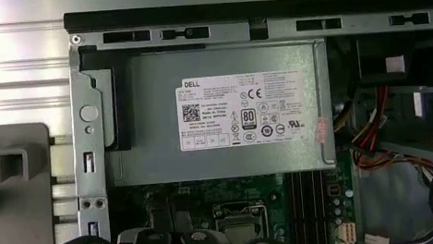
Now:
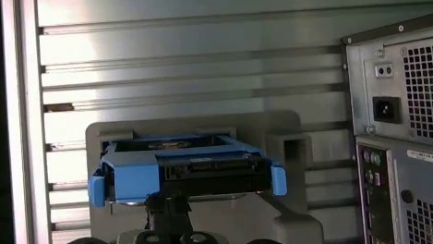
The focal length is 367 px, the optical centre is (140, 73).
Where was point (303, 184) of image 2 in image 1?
[49, 198]
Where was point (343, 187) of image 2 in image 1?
hidden
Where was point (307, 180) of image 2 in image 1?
[57, 194]
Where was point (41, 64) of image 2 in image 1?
out of view
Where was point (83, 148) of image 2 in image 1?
out of view
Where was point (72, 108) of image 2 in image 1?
out of view
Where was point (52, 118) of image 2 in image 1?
out of view
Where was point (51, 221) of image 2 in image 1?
out of view
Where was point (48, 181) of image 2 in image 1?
out of view
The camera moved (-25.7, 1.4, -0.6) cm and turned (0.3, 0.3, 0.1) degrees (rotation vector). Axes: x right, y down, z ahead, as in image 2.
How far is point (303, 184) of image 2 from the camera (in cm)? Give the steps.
Match in image 1: (49, 198)
Lens distortion: small
Corrected for the turn = (49, 198) rotated by (-0.3, -0.3, -0.1) degrees = (47, 200)
Disparity in x = 47 - 303 = -256 px
Pixels from centre = 47 - 140 = -93 px
Depth = (focal length * move right - pixels from centre * move ahead) / disparity = (367 * (-25.7) - (-93) * (-0.6)) / (-256) = (-9431.9 - 55.8) / (-256) = -9487.7 / (-256) = 37.1 cm
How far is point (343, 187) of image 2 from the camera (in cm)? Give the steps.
Match in image 1: hidden, so can't triangulate
Depth: about 37.3 cm
